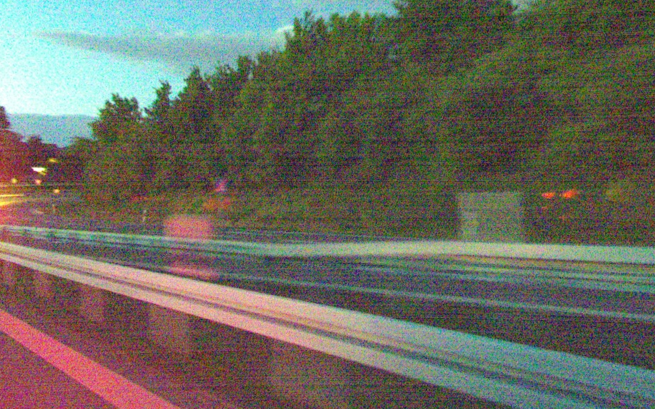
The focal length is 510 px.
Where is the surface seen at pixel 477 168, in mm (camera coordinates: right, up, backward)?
(7125, 1676, -24248)

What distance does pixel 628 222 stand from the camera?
17735 millimetres

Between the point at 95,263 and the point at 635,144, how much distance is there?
19093 mm

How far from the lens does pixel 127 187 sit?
50657 millimetres

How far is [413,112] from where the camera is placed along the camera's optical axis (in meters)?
29.9

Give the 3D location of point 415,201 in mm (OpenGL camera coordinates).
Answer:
(4232, 135, -24548)

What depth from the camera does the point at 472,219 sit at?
19077 millimetres

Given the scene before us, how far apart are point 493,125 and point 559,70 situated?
4263mm

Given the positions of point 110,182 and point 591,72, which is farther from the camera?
point 110,182

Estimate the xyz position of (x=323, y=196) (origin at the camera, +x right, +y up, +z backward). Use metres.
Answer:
(-0.24, 0.45, -29.10)

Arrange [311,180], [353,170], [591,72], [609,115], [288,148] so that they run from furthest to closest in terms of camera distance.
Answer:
[288,148]
[311,180]
[353,170]
[591,72]
[609,115]

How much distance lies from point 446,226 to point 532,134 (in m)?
6.30

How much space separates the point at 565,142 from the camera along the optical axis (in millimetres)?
20938

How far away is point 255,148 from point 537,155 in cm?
2036

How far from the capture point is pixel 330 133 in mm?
30466

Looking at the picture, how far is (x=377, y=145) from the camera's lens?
28724 mm

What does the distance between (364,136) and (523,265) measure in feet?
82.9

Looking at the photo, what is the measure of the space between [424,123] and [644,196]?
12.0m

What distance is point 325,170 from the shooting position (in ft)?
104

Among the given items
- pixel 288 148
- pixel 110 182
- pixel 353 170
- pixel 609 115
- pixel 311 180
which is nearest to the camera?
pixel 609 115

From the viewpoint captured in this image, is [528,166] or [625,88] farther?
[528,166]

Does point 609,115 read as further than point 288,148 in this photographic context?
No

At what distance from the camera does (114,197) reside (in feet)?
175
